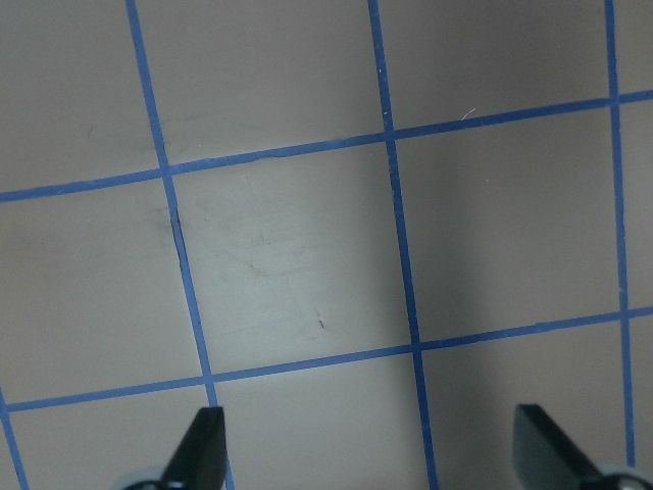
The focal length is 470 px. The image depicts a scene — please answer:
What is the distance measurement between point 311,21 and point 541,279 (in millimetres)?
371

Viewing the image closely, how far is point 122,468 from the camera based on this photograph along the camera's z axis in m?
0.56

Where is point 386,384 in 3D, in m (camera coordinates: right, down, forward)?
(0.064, 0.162, 0.545)

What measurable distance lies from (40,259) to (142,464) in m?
0.26

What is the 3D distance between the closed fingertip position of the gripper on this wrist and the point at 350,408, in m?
0.41

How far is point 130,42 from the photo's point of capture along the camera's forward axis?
1.571 ft

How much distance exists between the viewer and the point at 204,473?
123mm

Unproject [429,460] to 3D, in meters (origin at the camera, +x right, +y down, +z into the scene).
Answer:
(0.117, 0.259, 0.563)

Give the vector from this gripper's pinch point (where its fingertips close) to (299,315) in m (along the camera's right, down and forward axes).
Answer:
(-0.047, 0.022, 0.370)

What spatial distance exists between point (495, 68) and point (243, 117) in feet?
0.88

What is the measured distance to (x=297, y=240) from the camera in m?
0.52

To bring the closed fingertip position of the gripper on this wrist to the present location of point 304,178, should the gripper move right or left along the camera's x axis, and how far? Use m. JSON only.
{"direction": "left", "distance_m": 0.040}

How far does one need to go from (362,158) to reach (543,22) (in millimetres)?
230

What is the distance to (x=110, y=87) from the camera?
486mm

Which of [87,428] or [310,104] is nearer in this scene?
[310,104]

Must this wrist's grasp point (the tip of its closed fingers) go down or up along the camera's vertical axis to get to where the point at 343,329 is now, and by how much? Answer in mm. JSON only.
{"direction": "down", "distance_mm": 38}

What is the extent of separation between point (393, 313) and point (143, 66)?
37.3 centimetres

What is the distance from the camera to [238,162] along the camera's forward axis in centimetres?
50.1

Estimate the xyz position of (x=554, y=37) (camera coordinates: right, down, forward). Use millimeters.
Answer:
(231, -214, 486)

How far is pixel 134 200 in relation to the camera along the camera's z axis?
19.88 inches

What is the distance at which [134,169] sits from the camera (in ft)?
1.64

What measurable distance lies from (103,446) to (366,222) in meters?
0.40

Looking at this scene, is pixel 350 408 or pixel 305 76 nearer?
pixel 305 76

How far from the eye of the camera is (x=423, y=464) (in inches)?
22.17

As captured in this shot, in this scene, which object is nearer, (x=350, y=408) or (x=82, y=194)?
(x=82, y=194)
